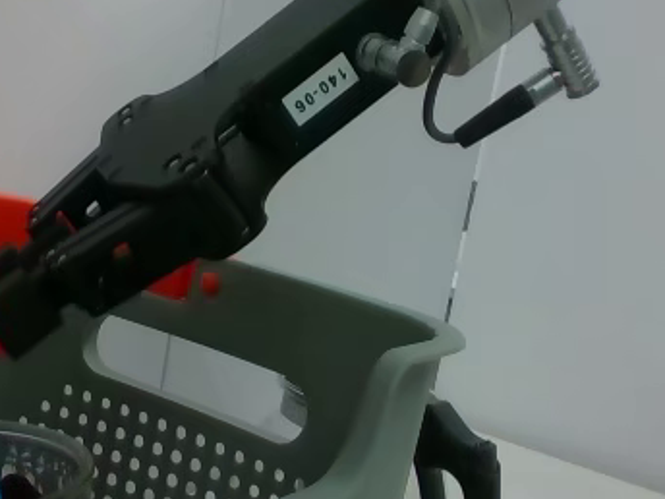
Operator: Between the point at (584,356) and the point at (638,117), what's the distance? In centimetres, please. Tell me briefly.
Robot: Roughly 19.2 cm in a straight line.
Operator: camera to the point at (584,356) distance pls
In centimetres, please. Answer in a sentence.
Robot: That's 95.7 cm.
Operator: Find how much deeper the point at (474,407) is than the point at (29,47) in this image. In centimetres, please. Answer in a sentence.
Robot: The point at (474,407) sits 45.7 cm further back.
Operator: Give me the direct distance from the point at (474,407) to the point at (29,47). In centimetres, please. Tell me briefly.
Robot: 57.4 cm or so.
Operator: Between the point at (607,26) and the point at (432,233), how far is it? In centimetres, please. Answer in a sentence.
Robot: The distance is about 20.6 cm.
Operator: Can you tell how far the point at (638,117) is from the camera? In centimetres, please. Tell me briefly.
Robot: Estimated at 92.5 cm.
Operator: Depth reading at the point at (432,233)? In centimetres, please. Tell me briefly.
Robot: Estimated at 94.5 cm.
